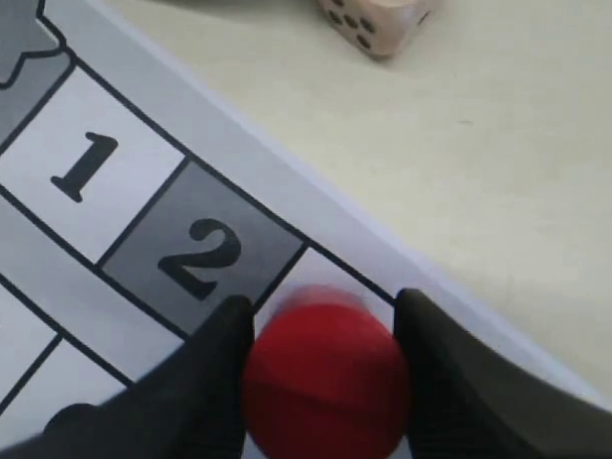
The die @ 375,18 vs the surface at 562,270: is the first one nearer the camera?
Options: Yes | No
Yes
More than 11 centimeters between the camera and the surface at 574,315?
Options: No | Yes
Yes
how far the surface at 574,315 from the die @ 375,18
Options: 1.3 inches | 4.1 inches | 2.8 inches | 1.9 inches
4.1 inches
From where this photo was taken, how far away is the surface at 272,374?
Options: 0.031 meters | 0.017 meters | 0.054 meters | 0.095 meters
0.095 meters
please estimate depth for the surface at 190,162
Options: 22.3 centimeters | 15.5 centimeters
15.5 centimeters
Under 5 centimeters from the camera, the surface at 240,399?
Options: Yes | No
No
